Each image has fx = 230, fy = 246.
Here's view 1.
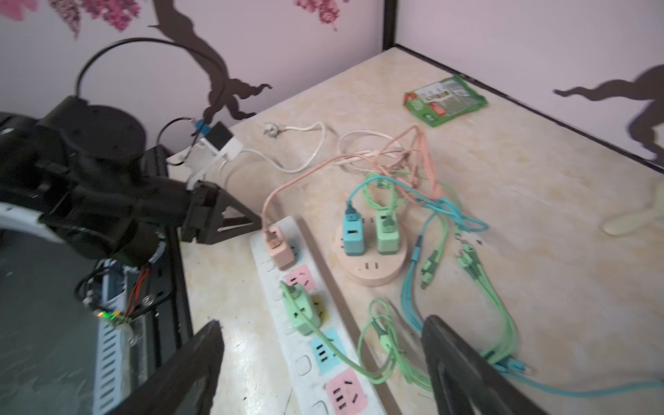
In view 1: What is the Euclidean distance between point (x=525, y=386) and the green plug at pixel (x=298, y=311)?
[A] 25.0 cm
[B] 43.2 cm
A

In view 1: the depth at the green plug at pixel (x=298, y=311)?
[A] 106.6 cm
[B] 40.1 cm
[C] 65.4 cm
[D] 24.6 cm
D

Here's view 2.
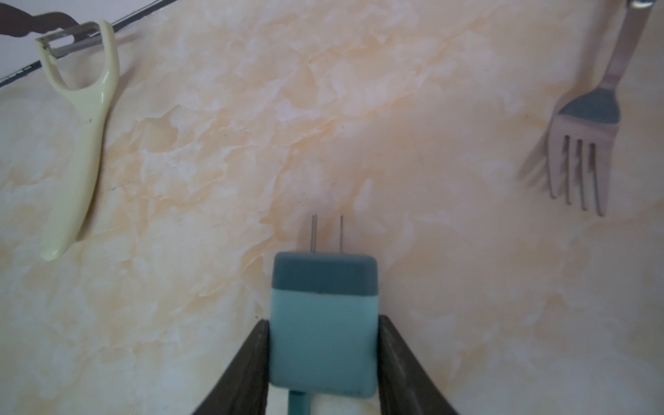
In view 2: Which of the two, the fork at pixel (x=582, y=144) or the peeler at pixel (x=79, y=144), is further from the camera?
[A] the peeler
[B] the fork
A

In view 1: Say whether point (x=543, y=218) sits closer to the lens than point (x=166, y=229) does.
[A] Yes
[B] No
A

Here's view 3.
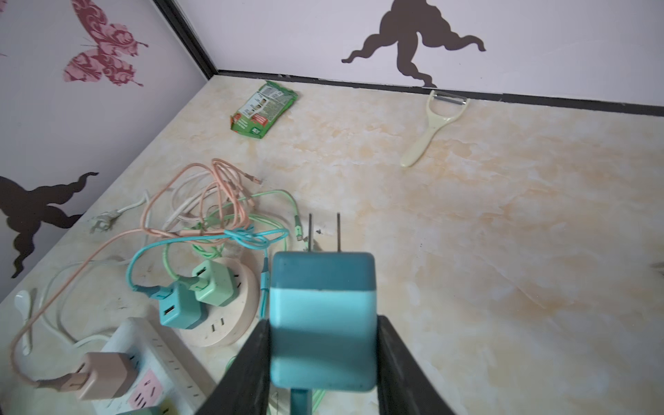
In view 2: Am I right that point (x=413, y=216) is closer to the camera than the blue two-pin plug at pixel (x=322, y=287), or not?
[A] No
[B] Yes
A

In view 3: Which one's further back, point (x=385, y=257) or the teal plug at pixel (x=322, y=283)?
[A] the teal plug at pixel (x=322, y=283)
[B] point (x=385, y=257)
B

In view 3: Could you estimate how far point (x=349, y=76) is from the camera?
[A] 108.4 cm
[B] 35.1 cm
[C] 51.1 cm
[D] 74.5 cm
C

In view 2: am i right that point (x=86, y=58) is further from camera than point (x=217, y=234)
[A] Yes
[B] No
A

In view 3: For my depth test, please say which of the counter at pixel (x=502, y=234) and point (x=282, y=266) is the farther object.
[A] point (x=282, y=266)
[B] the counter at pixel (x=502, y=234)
B

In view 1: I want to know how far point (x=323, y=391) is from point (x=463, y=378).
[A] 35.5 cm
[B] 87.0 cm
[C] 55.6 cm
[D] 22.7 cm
D

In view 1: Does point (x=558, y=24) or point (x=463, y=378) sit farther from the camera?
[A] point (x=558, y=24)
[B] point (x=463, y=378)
A

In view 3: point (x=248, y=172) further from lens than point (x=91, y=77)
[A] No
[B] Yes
A

